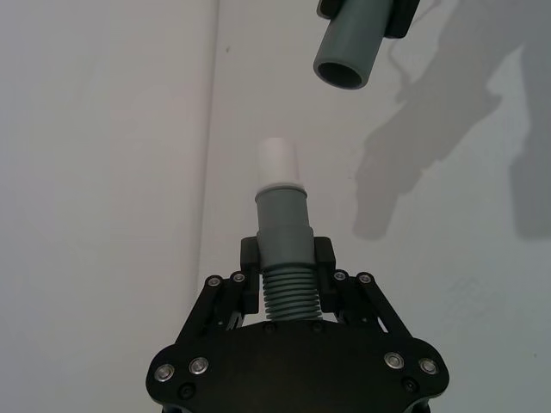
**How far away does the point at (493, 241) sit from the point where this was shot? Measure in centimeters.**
19.2 cm.

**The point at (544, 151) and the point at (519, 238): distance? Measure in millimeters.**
55 mm.

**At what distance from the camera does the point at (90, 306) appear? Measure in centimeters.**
37.6 cm.

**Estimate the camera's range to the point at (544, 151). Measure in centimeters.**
19.4 cm.

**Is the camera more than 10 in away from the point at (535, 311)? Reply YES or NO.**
NO.

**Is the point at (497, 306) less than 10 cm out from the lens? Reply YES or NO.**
NO.

